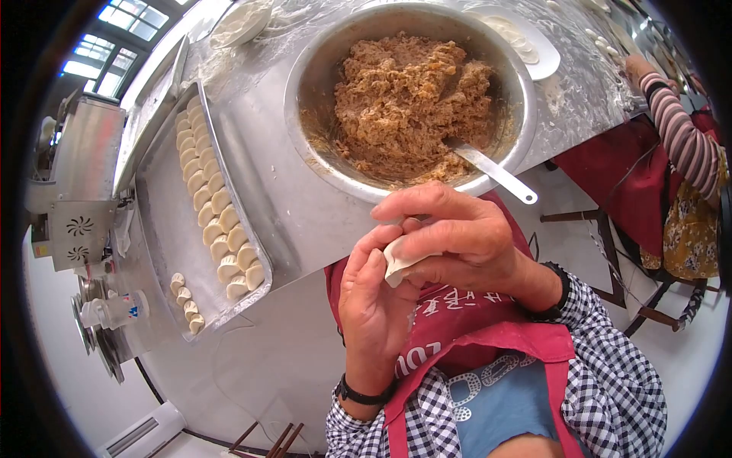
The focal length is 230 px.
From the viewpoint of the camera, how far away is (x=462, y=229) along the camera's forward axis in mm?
142

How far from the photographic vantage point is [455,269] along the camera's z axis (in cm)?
16.2

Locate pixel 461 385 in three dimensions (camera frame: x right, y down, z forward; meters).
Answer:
(0.086, 0.156, 0.201)

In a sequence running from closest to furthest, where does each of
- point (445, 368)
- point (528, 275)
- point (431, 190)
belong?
point (431, 190), point (528, 275), point (445, 368)

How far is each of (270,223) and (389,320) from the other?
23.9cm

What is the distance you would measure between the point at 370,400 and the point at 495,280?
19.9cm

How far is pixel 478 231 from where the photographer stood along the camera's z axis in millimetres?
140

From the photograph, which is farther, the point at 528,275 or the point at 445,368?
the point at 445,368

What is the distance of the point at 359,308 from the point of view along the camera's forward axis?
175 millimetres

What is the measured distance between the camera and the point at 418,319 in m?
0.29

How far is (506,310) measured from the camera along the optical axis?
0.822 feet

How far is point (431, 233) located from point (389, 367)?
0.15 metres

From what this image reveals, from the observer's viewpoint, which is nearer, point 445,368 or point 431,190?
point 431,190

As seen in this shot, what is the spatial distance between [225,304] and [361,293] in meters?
0.33

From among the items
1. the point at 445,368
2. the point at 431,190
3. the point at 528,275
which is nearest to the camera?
the point at 431,190

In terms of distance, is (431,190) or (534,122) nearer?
(431,190)

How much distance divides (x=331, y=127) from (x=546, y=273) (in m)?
0.31

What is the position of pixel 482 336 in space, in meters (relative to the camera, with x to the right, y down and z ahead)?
(0.086, 0.082, 0.171)

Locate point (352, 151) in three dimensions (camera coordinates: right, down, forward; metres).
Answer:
(-0.036, -0.111, 0.287)

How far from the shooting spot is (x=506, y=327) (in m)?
0.18

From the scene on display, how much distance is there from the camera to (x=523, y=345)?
6.08 inches

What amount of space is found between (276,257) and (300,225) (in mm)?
64

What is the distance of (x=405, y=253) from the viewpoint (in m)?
0.16
